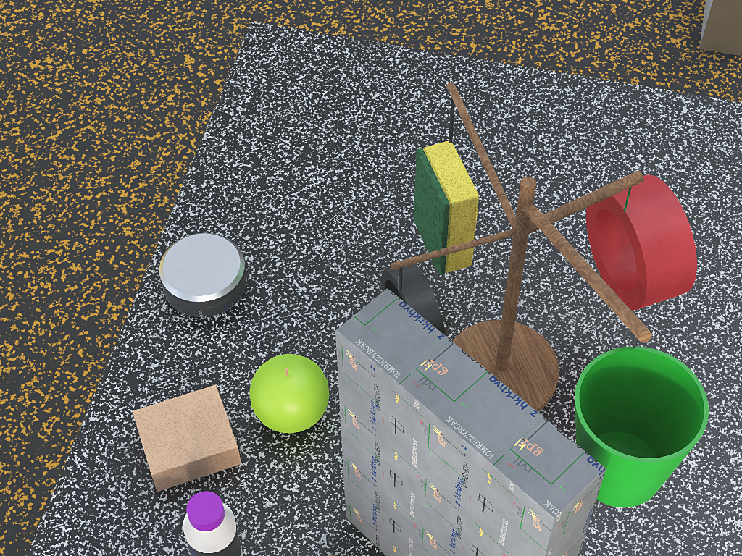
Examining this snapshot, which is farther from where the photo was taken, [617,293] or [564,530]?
[617,293]

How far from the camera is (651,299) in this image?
109.9 cm

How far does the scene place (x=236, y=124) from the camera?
4.666 feet

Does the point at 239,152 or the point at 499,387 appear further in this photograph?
the point at 239,152

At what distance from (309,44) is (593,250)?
1.611 feet

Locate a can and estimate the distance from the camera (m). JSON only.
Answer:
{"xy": [203, 274], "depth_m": 1.260}

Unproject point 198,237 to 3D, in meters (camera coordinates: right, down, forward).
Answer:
(-0.175, -0.041, 1.287)

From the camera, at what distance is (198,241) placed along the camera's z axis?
128.4 centimetres

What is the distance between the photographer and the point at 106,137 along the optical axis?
2.49m

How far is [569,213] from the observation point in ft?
3.42

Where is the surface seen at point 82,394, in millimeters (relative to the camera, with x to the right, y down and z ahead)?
(-487, 198, 2156)

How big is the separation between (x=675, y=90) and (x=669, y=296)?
5.034ft

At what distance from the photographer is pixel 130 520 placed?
114.7 centimetres

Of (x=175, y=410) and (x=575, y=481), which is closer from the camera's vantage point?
(x=575, y=481)

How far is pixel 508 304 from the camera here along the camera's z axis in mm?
1125

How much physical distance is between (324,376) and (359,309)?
0.372ft

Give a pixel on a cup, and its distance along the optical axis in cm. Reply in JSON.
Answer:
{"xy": [638, 420], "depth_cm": 93.5}

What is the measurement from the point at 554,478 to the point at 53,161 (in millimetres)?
1824

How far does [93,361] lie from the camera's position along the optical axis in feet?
7.20
